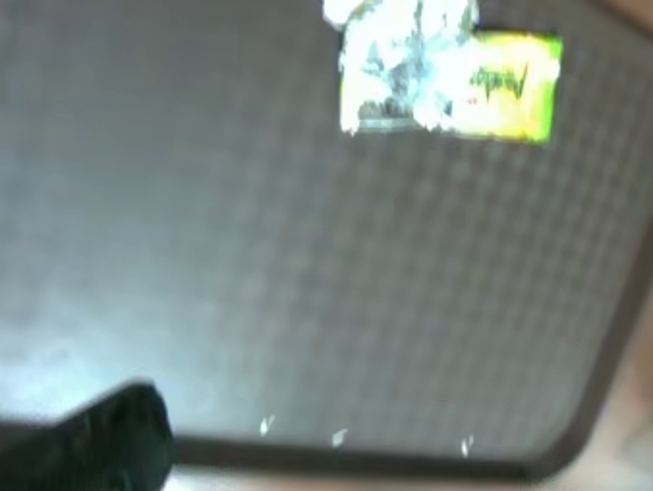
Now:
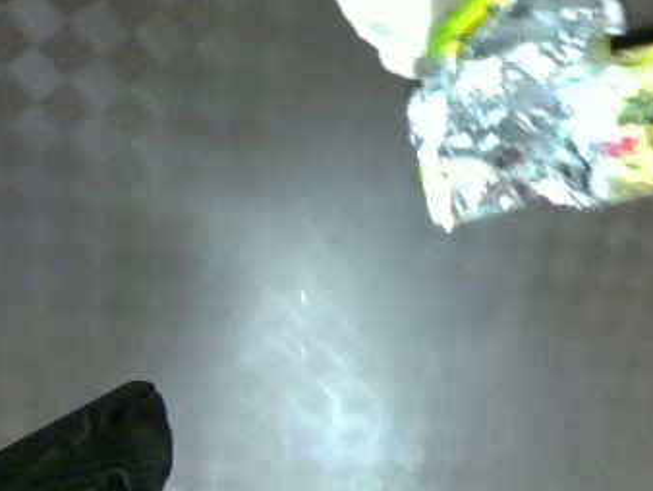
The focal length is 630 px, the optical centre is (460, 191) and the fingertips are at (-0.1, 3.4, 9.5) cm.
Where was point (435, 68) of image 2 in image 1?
out of view
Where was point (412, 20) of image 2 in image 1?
out of view
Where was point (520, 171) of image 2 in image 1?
[409, 96]
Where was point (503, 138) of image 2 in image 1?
[400, 72]
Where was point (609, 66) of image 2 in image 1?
[471, 39]
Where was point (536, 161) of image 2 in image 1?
[419, 91]
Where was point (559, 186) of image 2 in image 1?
[431, 114]
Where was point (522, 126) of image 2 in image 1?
[415, 63]
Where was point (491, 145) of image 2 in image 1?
[394, 72]
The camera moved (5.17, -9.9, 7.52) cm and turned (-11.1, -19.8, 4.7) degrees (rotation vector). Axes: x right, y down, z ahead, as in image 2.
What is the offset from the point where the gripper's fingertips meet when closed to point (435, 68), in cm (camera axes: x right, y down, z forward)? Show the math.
In image 1: out of view, so can't triangulate
Depth ≈ 18.6 cm
Right of the camera = (x − centre x) × depth ÷ focal length = (435 − 460) × 18.6 ÷ 630 = -0.7 cm
Down from the camera = (y − centre y) × depth ÷ focal length = (68 − 191) × 18.6 ÷ 630 = -3.6 cm
From the fingertips = (right, down, depth) − fingertips = (-0.7, -3.6, 18.6) − (-0.1, 3.4, 9.5) = (-0.6, -7.0, 9.1) cm
If I closed now, would that point be between the fingertips? no
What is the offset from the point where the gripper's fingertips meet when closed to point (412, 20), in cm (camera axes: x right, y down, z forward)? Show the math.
In image 1: out of view, so can't triangulate
Depth ≈ 18.1 cm
Right of the camera = (x − centre x) × depth ÷ focal length = (412 − 460) × 18.1 ÷ 630 = -1.4 cm
Down from the camera = (y − centre y) × depth ÷ focal length = (20 − 191) × 18.1 ÷ 630 = -4.9 cm
From the fingertips = (right, down, depth) − fingertips = (-1.4, -4.9, 18.1) − (-0.1, 3.4, 9.5) = (-1.3, -8.3, 8.6) cm
If I closed now, would that point be between the fingertips? no
